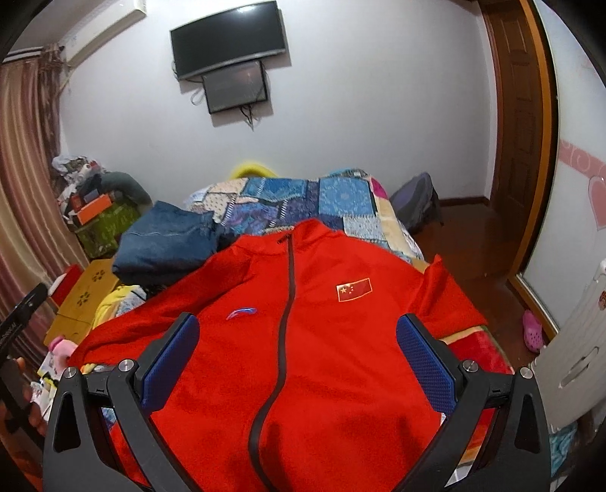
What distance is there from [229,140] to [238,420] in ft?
5.000

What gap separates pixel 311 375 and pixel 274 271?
0.258m

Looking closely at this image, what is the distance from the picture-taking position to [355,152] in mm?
1452

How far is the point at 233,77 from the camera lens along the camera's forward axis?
1.060m

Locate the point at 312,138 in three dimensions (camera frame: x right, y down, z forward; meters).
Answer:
(0.107, -0.735, 1.389)

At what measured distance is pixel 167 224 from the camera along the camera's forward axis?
516mm

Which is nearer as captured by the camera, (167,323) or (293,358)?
(293,358)

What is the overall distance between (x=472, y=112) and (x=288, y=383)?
7.062 ft

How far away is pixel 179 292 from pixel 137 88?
5.265 feet

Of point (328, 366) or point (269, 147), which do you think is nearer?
point (328, 366)

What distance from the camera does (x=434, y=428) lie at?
0.144m

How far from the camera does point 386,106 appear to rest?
126.0 centimetres

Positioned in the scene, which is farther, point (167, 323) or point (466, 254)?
point (466, 254)

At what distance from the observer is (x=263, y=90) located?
1132 millimetres

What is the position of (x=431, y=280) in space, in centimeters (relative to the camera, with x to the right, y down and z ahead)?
(21.1, 4.5, 31.6)

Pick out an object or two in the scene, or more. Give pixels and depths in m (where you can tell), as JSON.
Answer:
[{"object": "large red zip-up jacket", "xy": [318, 340], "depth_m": 0.269}, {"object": "wardrobe door", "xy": [578, 265]}, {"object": "white radiator", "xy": [572, 371]}, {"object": "backpack", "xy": [417, 200], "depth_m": 1.345}]

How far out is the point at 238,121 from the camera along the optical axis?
1289 millimetres

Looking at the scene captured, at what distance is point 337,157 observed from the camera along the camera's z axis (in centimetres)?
147.1
